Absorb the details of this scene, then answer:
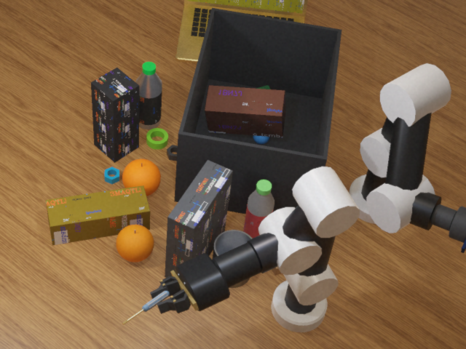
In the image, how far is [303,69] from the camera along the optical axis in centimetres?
209.7

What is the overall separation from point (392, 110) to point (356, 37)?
0.678 metres

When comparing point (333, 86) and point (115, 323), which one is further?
point (333, 86)

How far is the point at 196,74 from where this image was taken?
186.4 cm

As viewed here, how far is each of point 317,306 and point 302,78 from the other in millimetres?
623

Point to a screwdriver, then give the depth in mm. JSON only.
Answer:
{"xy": [151, 304], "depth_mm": 1509}

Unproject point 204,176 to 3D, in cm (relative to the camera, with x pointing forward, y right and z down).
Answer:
(170.7, -5.4, 0.4)

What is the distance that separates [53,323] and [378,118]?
926 mm

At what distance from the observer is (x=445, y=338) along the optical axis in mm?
1757

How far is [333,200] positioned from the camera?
145.0cm

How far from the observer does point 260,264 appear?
153.3cm

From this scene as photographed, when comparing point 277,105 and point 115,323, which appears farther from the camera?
point 277,105

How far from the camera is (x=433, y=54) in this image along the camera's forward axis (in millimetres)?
2304

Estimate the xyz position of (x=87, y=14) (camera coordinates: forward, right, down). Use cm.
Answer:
(228.9, -38.0, -41.8)

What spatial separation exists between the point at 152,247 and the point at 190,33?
0.696 m

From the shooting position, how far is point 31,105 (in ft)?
6.773

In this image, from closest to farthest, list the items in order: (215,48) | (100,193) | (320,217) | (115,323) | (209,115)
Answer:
(320,217) → (115,323) → (100,193) → (209,115) → (215,48)

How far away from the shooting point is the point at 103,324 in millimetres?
1711
